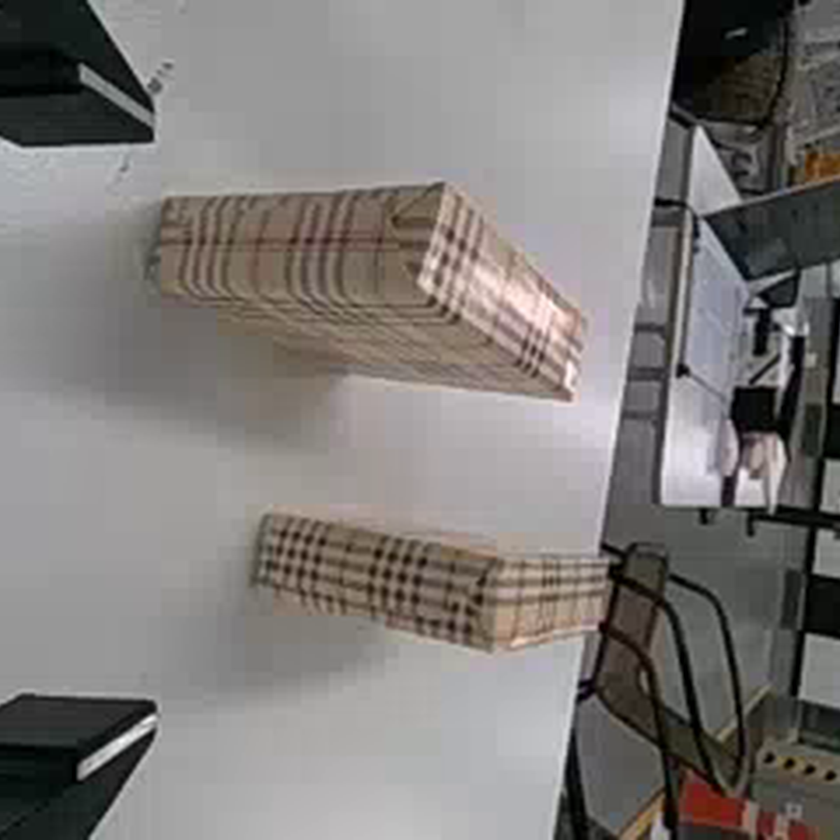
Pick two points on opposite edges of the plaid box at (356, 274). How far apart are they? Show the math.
Actual size ≈ 12.9 cm
Endpoints: (157, 249), (570, 301)
Size in pixels = sqrt((570 - 157)^2 + (301 - 249)^2) = 416 px
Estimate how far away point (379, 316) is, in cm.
21.0
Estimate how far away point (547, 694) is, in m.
0.554
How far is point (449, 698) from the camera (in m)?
0.424
